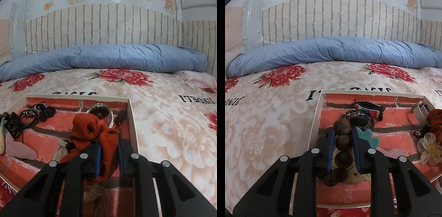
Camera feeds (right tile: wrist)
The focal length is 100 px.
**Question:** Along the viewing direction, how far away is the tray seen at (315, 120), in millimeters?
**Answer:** 184 millimeters.

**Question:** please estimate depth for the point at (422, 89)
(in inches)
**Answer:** 12.7 inches.

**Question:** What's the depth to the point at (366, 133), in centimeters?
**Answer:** 12.5 centimeters.

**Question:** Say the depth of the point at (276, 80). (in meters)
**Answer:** 0.389 meters.

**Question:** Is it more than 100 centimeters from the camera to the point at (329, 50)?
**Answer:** No.

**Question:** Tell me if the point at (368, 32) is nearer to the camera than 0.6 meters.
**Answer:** No.

